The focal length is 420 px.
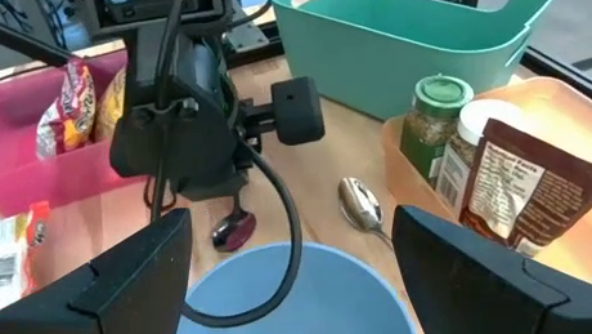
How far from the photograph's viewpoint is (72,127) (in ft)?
1.291

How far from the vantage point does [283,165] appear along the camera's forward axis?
0.449 meters

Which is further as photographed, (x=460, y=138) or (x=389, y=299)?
(x=460, y=138)

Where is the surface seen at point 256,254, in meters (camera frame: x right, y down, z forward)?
(-0.027, 0.060, 0.290)

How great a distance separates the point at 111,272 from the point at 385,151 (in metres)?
0.343

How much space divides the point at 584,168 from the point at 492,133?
0.057m

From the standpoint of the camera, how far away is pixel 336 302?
0.297 metres

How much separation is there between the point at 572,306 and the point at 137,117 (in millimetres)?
201

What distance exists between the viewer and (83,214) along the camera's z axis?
414 mm

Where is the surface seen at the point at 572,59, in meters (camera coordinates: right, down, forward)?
(1.278, -0.497, 2.032)

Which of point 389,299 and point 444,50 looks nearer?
point 389,299

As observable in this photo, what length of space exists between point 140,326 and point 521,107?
0.439 metres

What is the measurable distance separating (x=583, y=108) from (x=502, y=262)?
15.93 inches

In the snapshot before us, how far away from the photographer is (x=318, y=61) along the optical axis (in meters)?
0.484

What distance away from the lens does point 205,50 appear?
247 mm

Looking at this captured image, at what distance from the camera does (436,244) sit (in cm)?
9.4

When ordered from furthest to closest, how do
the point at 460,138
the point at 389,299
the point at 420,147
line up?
1. the point at 420,147
2. the point at 460,138
3. the point at 389,299

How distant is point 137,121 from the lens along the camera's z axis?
0.217 m

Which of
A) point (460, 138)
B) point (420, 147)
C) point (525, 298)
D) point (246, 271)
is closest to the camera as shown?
point (525, 298)

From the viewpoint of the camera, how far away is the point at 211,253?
37.5cm

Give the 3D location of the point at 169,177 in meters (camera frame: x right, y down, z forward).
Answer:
(-0.076, 0.006, 0.247)

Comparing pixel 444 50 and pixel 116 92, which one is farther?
pixel 116 92

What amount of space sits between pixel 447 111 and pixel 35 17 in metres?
1.483
